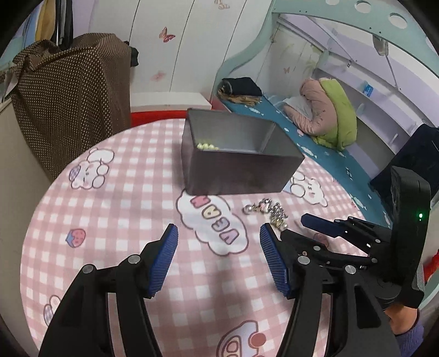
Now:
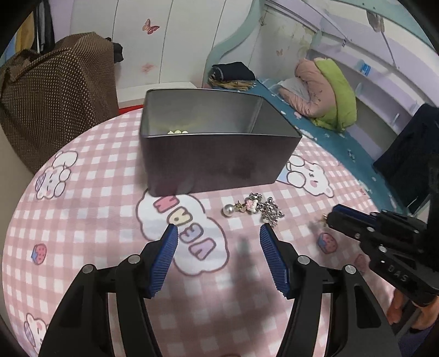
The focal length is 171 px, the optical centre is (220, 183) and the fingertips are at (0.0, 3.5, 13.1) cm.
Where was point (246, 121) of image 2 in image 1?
[259, 141]
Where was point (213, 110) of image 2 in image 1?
[235, 130]
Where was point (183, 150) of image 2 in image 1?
[214, 163]
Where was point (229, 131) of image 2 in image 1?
[246, 149]
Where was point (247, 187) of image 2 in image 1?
[260, 194]
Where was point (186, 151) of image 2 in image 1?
[216, 163]
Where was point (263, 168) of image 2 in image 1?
[272, 181]
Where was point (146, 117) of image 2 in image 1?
[190, 132]
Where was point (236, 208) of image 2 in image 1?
[253, 208]
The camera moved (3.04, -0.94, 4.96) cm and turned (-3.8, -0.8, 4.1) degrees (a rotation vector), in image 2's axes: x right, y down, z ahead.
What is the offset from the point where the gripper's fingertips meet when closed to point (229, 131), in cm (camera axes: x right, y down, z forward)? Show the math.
Same point in image 1: (246, 149)
Lens distortion: small
Without the rotation = (246, 149) rotated by (3.8, 0.8, -4.1) degrees = (246, 135)
Disparity in x = 246 - 229 = 17 px
Pixels from centre = 246 - 220 = 26 px
Depth = (focal length · move right - pixels from centre · move ahead) / disparity = (171 · 3.04 - 26 · 4.96) / 17 = (519.84 - 128.96) / 17 = 390.88 / 17 = 23.0 cm
Right of the camera ≈ 1.2 cm
Down from the camera ≈ -7.4 cm
From the fingertips = (right, down, depth) - fingertips = (1.2, -7.4, 23.0) - (0.0, 3.5, 13.1) = (1.2, -10.9, 9.9) cm
Would closing now pinch that exact spot? no
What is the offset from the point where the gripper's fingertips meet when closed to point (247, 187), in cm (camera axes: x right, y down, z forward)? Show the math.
Same point in image 1: (260, 194)
Lens distortion: small
Without the rotation = (260, 194) rotated by (3.8, 0.8, -4.1) degrees = (263, 180)
Disparity in x = 263 - 247 = 16 px
Pixels from centre = 263 - 220 = 43 px
Depth = (focal length · move right - pixels from centre · move ahead) / disparity = (171 · 3.04 - 43 · 4.96) / 16 = (519.84 - 213.28) / 16 = 306.56 / 16 = 19.2 cm
Right of the camera = (x - centre x) · depth / focal length = (247 - 220) · 19.2 / 171 = 3.0 cm
Down from the camera = (y - centre y) · depth / focal length = (187 - 183) · 19.2 / 171 = 0.4 cm
From the fingertips = (right, down, depth) - fingertips = (3.0, 0.4, 19.2) - (0.0, 3.5, 13.1) = (3.0, -3.1, 6.1) cm
Would closing now pinch that exact spot? no
